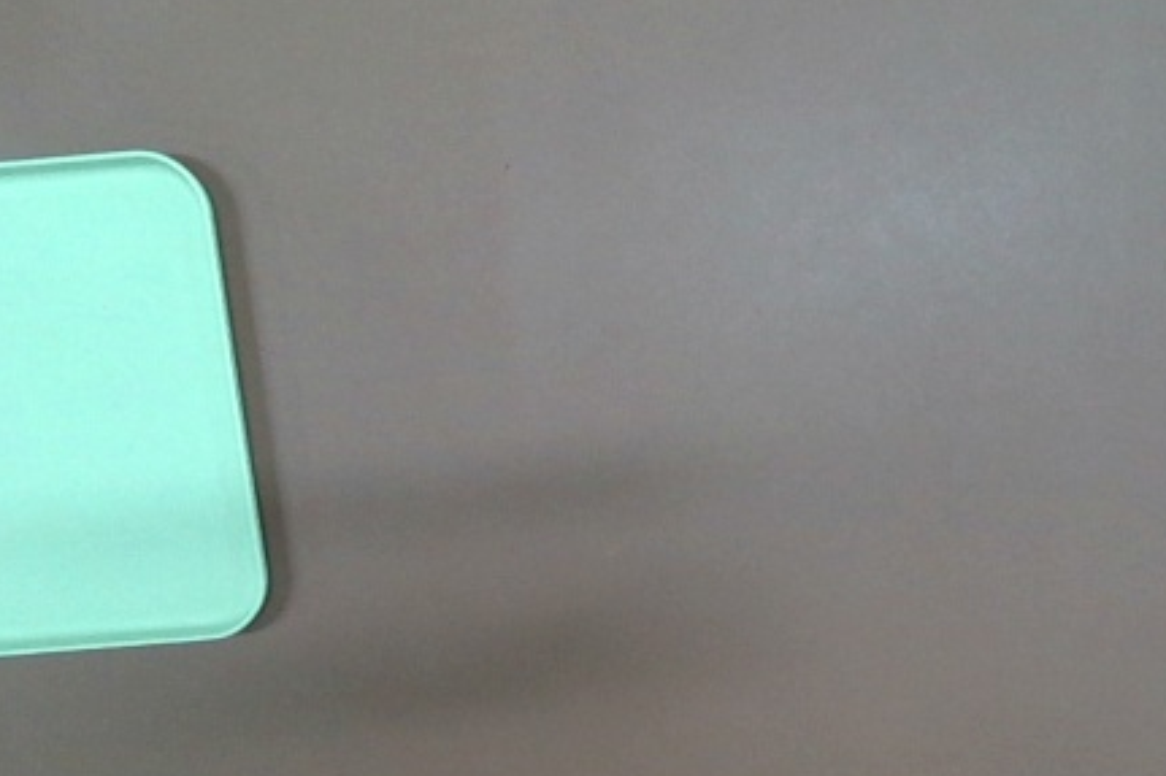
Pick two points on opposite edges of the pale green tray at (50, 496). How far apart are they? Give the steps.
Real size ≈ 26.7 cm
Opposite edges: (19, 163), (57, 649)
Apparent size = √((57 - 19)² + (649 - 163)²) = 487 px
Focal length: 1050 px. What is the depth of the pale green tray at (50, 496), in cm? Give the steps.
Distance = focal length · real size / apparent size = 1050 · 26.7 / 487 = 57.6 cm
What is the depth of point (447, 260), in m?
0.559
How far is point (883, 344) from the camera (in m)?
0.566
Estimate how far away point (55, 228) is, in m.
0.554
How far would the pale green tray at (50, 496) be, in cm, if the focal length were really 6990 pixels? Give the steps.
Distance = focal length · real size / apparent size = 6990 · 26.7 / 487 = 383.2 cm
